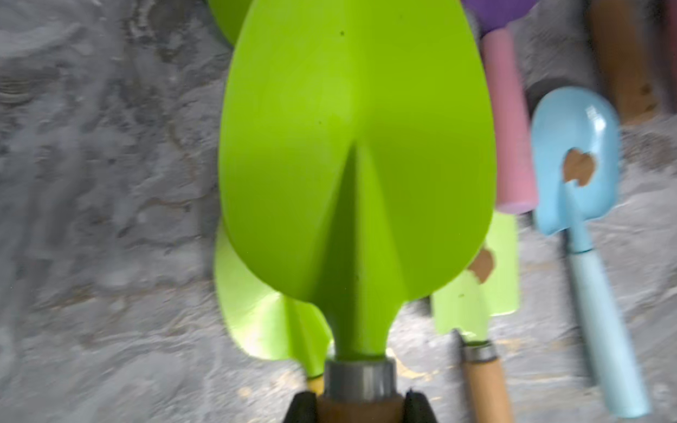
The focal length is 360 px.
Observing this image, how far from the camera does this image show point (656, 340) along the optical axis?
0.846 ft

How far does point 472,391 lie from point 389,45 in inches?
7.90

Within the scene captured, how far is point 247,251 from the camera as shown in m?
0.098

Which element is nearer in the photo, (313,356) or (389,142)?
(389,142)

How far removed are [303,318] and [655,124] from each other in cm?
28.4

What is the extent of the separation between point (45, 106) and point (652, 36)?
0.383 metres

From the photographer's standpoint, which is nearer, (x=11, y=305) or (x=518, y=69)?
(x=11, y=305)

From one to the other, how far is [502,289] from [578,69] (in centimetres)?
15.1

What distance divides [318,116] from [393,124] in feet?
0.063

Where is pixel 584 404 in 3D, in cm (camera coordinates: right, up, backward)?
(17.7, -13.0, -24.7)

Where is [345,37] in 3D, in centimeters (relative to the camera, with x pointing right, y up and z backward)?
(0.2, 4.1, -9.3)

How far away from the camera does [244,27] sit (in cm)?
9.3

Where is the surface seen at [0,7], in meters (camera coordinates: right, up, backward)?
(-0.154, 0.087, -0.180)

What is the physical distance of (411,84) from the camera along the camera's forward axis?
0.092 meters

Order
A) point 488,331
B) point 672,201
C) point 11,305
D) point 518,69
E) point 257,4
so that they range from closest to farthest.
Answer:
point 257,4, point 11,305, point 518,69, point 488,331, point 672,201

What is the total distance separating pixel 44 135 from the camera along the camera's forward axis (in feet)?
0.604

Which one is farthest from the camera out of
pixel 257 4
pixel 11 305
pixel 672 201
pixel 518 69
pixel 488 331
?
pixel 672 201

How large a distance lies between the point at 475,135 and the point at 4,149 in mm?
210

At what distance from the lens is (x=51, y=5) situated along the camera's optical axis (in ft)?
0.600

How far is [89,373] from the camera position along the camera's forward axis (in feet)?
0.624

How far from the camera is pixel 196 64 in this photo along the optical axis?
19.5cm

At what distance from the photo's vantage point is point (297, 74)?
94mm

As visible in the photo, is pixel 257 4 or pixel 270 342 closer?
pixel 257 4
